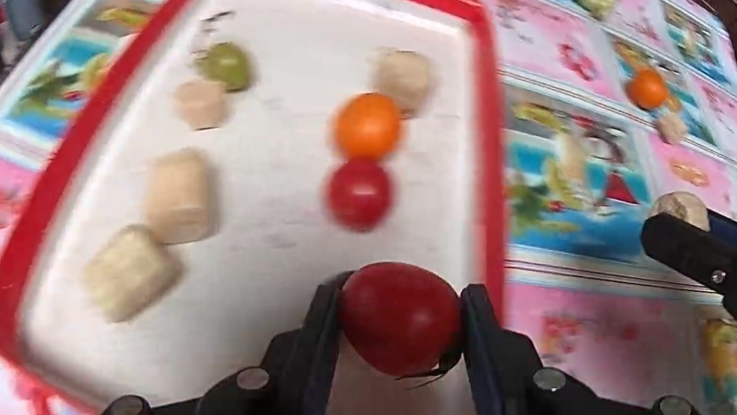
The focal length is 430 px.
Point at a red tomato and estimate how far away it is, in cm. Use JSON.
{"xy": [398, 315], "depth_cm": 10.3}
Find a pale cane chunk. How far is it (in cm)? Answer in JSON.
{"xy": [134, 267], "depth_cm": 13.3}
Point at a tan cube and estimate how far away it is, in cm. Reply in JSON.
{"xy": [200, 100], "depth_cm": 18.9}
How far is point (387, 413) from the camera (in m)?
0.15
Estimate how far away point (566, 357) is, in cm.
18.8
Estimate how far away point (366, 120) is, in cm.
19.5
